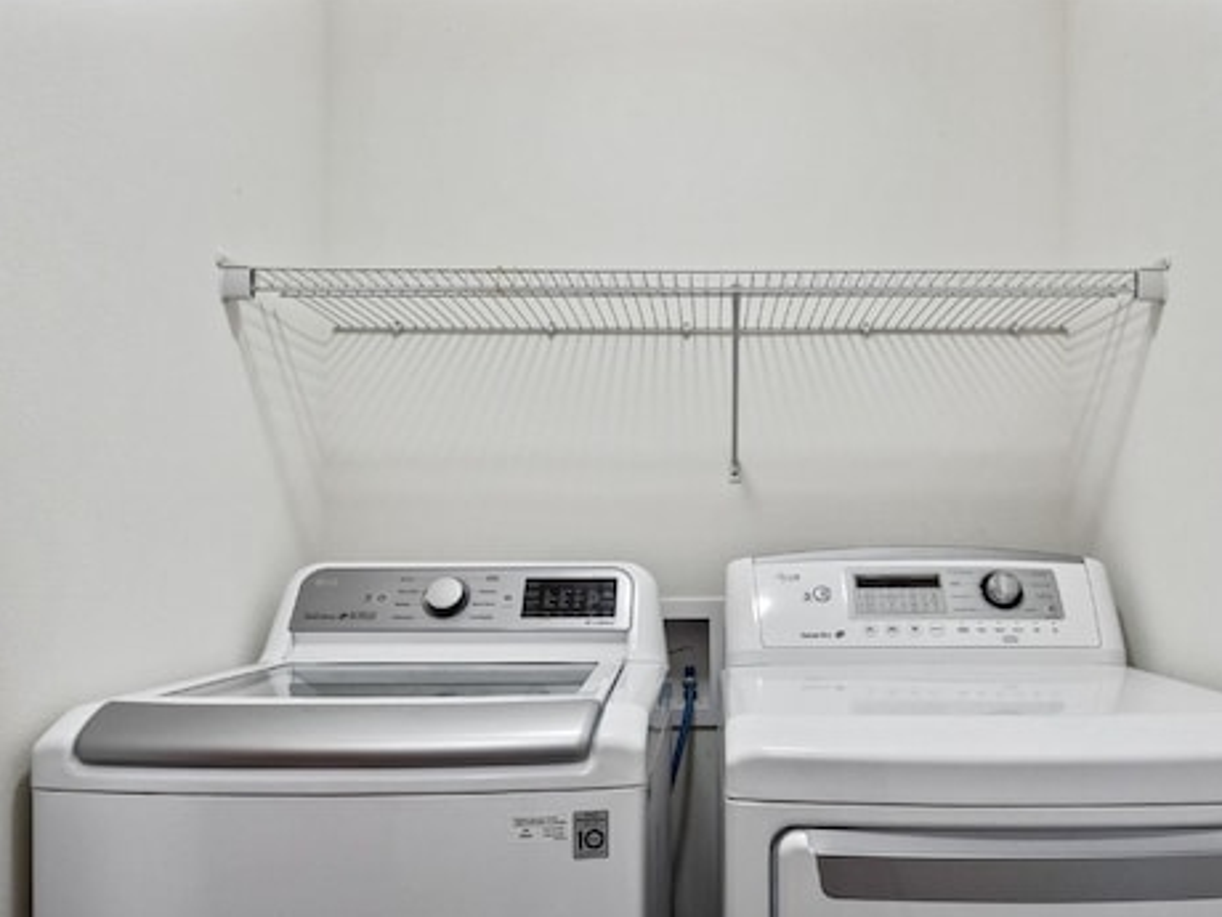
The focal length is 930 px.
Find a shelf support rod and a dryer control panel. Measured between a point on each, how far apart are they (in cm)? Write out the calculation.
Shelf support rod: at (734, 381), depth ≈ 163.8 cm
Dryer control panel: at (920, 602), depth ≈ 147.6 cm
Gap in the image plane ≈ 47.9 cm
Depth gap = 163.8 - 147.6 = 16.2 cm
Total distance = √(gap in the image plane² + depth gap²) = √(47.9² + 16.2²) = 50.6 cm
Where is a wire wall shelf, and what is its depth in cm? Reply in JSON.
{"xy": [713, 304], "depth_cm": 170.2}
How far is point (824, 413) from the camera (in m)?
1.731
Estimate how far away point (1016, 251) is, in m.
1.749
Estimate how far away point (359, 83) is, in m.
1.734
